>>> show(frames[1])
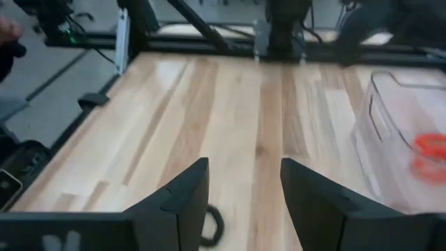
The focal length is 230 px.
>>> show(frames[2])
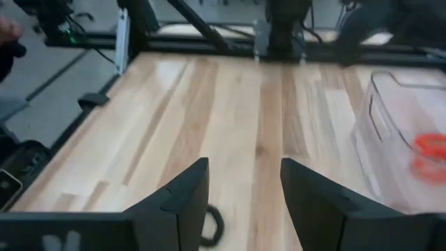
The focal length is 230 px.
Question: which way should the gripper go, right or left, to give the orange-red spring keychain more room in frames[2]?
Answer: left

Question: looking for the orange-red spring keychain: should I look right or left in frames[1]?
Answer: right

